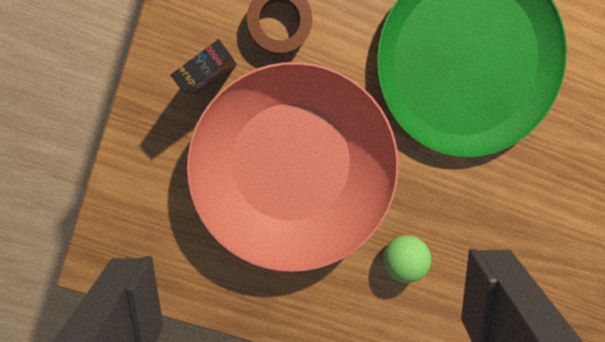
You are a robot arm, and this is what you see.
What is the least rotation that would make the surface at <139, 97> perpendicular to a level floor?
90°
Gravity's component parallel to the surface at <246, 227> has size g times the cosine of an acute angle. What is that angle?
42°
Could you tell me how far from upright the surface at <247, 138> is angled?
90°
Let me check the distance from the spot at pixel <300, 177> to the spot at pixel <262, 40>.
11.6 centimetres
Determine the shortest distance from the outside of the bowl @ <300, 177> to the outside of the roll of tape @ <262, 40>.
1.9 centimetres
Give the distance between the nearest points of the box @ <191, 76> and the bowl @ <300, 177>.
1.1 centimetres
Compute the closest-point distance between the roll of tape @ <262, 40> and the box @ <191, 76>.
2.2 centimetres
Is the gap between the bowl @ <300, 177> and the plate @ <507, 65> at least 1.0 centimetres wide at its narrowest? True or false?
true
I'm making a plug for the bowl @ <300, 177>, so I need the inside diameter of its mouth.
15.7 centimetres
